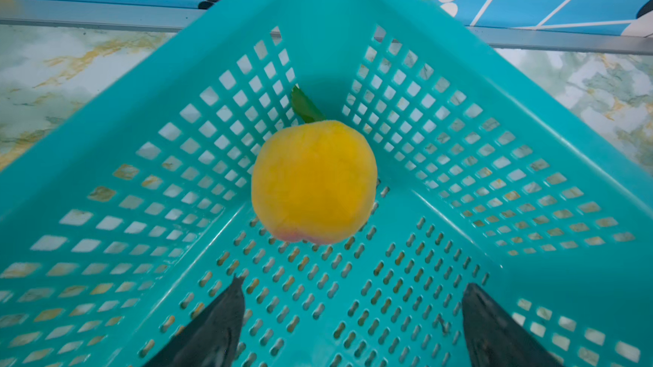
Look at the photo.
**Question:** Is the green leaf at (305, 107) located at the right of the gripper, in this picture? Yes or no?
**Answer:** no

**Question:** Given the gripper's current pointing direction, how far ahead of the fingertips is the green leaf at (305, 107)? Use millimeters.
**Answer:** 115mm ahead.

